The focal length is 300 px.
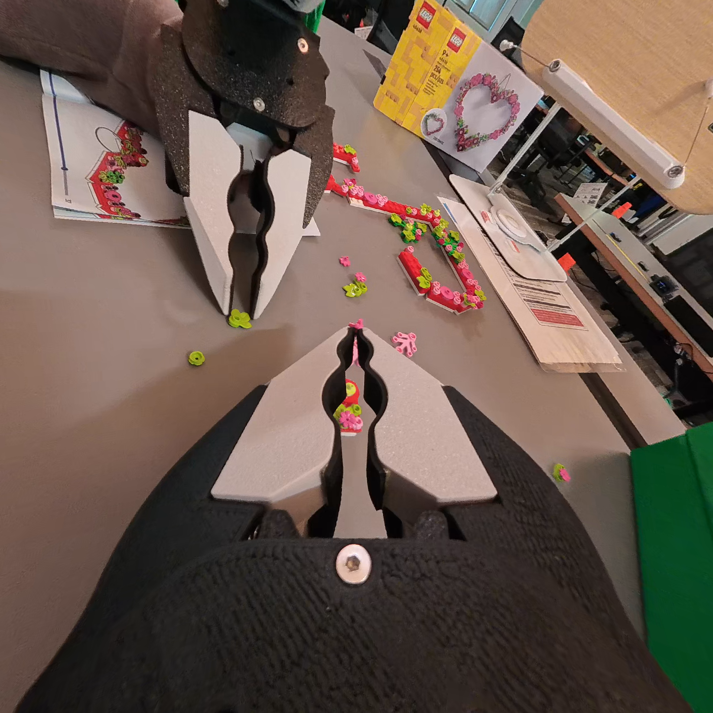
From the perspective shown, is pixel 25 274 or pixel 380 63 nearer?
pixel 25 274

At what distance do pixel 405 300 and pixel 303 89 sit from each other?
0.541ft

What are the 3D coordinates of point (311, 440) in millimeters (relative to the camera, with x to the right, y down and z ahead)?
(-12, 22, 78)

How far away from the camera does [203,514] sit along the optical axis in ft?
0.20

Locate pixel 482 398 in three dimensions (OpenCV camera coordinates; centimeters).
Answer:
(10.7, 3.6, 25.5)

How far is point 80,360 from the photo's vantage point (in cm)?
14.1

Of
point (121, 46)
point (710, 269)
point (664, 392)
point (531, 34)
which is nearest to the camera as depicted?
point (121, 46)

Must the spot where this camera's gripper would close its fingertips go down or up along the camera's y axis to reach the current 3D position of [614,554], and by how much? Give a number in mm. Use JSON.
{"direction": "down", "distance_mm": 167}

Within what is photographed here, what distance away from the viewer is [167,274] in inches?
7.22

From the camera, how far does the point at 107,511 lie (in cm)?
11.9

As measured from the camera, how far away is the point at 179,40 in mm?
141

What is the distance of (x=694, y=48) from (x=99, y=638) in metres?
0.61

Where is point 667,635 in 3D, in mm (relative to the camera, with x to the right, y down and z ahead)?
(202, 181, 194)

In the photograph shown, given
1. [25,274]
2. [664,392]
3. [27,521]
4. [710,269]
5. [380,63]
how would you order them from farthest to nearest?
[710,269] > [664,392] > [380,63] > [25,274] > [27,521]

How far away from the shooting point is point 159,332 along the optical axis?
16.4 cm

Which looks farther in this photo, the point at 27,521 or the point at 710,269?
the point at 710,269

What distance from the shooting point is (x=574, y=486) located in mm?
250

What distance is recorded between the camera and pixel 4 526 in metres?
0.11

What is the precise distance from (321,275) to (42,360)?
0.561 ft

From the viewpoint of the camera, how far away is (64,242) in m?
0.17

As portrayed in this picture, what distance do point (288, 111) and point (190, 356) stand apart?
145 millimetres

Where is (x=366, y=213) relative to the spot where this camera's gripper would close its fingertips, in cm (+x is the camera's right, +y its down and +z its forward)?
(1.1, -14.2, 17.2)

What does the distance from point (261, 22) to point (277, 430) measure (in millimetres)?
204

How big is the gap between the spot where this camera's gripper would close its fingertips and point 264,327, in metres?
0.07

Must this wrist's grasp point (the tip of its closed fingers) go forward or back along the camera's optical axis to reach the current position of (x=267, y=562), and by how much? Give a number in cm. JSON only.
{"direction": "back", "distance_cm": 10.3}

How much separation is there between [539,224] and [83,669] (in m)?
4.33
